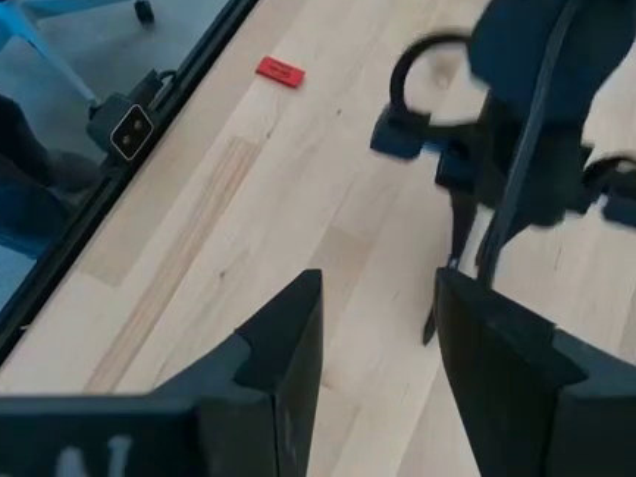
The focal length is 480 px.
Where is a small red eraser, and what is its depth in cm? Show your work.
Location: (275, 71)
Opposite edges: (260, 63), (301, 80)
Size in pixels = √((301 - 260)² + (80 - 63)²) = 44 px
True size ≈ 4.8 cm
Depth = focal length · true size / size in pixels = 480 · 4.8 / 44 = 52.4 cm
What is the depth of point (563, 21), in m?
0.196
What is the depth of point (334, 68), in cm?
51.4
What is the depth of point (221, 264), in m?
0.434
